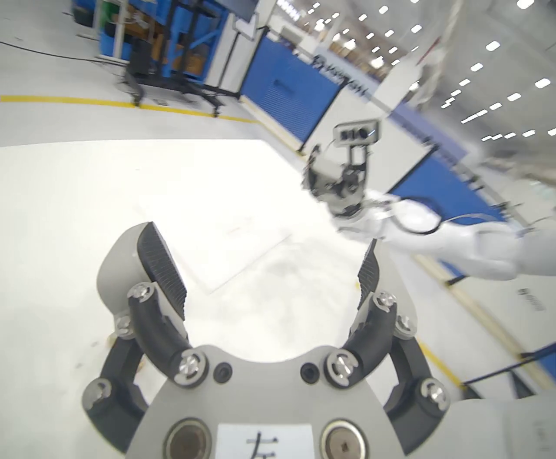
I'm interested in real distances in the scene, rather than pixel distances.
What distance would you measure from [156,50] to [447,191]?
12.795 ft

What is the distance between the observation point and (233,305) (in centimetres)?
32.7

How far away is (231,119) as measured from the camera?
9.534 feet

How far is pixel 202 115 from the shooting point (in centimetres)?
252.7

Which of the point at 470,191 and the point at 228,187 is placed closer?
the point at 228,187

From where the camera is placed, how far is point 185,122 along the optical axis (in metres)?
2.205

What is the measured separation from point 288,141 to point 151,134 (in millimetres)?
2184

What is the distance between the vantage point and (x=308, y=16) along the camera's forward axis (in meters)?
3.123

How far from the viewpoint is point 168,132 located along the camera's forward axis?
6.238 feet

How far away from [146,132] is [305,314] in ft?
6.635

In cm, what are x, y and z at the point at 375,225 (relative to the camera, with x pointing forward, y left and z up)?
(37.3, -18.9, 0.9)

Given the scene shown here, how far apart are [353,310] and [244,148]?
593 mm

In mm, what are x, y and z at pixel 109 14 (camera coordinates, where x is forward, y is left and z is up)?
(2250, 1989, 2665)

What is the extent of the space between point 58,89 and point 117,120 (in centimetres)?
52.7

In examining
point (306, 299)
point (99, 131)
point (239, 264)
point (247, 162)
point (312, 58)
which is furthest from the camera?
point (312, 58)

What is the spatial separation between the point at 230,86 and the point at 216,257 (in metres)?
3.898

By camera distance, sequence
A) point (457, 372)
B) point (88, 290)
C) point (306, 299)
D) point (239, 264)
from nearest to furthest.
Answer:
1. point (88, 290)
2. point (239, 264)
3. point (306, 299)
4. point (457, 372)

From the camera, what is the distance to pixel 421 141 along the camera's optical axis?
8.156ft

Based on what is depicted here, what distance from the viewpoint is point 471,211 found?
2.434 m

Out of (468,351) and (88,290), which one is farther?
(468,351)

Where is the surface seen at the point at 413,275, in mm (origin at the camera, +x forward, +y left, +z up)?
(2562, -1805, -564)

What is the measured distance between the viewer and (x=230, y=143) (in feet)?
2.204

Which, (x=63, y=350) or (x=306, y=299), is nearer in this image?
(x=63, y=350)
